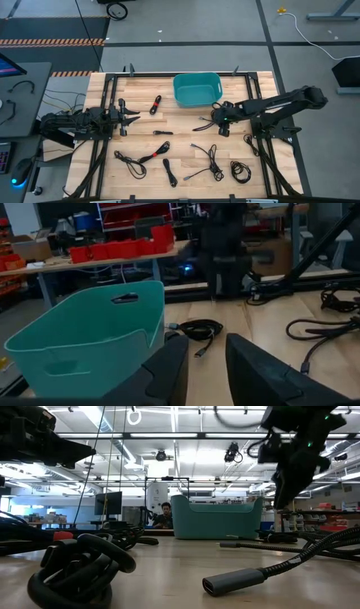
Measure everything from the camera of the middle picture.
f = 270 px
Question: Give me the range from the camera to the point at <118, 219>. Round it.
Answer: About 356cm

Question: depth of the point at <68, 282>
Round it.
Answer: About 341cm

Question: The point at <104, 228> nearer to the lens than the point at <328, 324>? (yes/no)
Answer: No

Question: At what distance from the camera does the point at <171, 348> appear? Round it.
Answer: About 9cm

